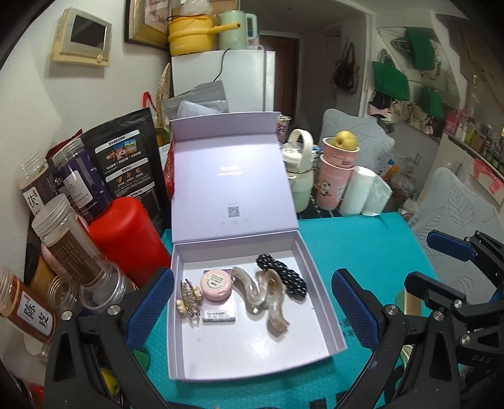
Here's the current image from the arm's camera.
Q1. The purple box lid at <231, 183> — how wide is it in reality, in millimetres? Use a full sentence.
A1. Edge to edge, the purple box lid at <231, 183> spans 217 mm.

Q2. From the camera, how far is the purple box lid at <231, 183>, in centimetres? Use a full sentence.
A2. Looking through the camera, the purple box lid at <231, 183> is about 35.2 cm away.

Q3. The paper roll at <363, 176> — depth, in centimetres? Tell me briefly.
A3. The paper roll at <363, 176> sits 38.3 cm from the camera.

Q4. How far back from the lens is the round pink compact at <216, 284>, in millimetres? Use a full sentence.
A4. The range from the camera to the round pink compact at <216, 284> is 273 mm.

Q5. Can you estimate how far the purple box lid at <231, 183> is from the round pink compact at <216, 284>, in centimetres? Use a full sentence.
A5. The direct distance between the round pink compact at <216, 284> and the purple box lid at <231, 183> works out to 18.1 cm.

